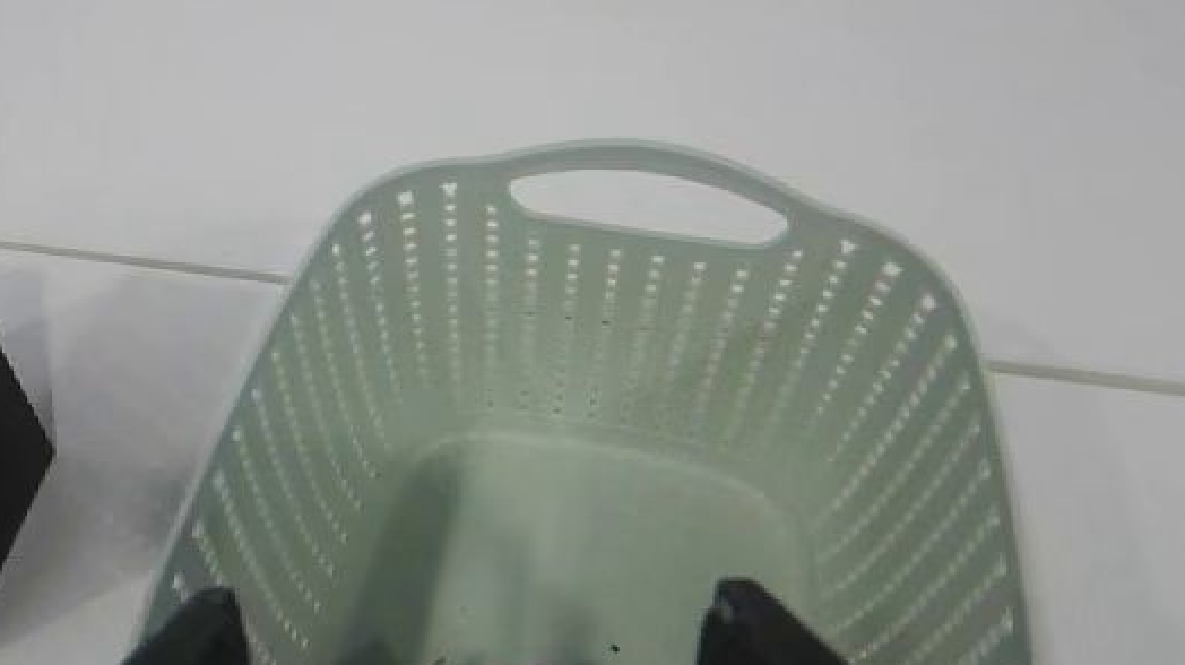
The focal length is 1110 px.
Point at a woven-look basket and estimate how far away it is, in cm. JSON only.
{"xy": [516, 426], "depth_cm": 32.7}
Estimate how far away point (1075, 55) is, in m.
0.44
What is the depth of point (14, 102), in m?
0.43
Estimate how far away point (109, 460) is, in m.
0.33
